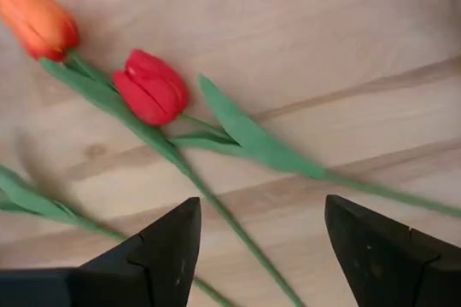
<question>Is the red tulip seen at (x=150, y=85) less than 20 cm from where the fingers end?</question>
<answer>yes</answer>
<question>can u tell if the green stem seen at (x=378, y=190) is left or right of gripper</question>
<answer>right</answer>
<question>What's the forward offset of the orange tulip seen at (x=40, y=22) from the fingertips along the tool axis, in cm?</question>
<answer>approx. 8.2 cm</answer>
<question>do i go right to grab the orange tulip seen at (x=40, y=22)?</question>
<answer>no</answer>
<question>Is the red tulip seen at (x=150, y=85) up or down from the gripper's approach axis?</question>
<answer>up</answer>
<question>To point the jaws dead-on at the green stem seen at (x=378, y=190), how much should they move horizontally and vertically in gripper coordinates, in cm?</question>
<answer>right by 8.8 cm; down by 3.1 cm</answer>
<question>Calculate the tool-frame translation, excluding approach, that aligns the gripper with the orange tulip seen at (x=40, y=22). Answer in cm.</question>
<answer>left by 12.5 cm; up by 7.5 cm</answer>
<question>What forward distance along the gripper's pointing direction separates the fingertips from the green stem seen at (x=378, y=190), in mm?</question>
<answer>approx. 73 mm</answer>
